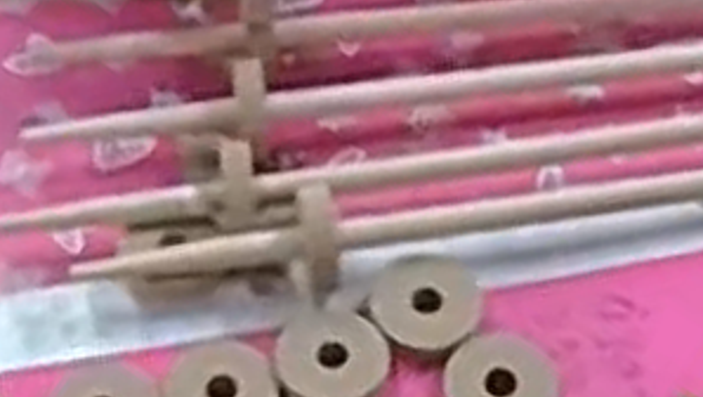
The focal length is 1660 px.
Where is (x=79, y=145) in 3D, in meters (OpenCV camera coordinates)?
(-0.094, -0.018, 0.571)

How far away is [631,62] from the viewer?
0.592m

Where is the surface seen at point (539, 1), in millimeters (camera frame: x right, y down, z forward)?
(68, -72, 603)

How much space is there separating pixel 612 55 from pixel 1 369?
0.240 m

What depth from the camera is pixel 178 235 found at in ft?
1.768

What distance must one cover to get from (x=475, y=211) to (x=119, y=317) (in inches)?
4.79

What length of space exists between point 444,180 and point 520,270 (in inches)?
1.56

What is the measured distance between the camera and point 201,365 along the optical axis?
516 mm

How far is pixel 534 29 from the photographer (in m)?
0.599

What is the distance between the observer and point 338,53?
0.597 metres

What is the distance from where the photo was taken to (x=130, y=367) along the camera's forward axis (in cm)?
52.2

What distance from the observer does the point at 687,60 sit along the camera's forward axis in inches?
23.36

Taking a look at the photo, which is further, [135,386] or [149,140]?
[149,140]

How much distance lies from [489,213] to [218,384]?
109 millimetres

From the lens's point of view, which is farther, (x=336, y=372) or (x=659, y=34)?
(x=659, y=34)

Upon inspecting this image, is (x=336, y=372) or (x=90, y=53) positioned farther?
(x=90, y=53)

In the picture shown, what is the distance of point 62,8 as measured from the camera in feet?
1.978

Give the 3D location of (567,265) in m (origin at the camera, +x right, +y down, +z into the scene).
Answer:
(0.071, 0.022, 0.545)

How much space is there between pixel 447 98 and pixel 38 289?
0.156 metres

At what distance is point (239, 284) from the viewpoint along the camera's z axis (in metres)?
0.541

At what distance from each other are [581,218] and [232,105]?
0.122 meters
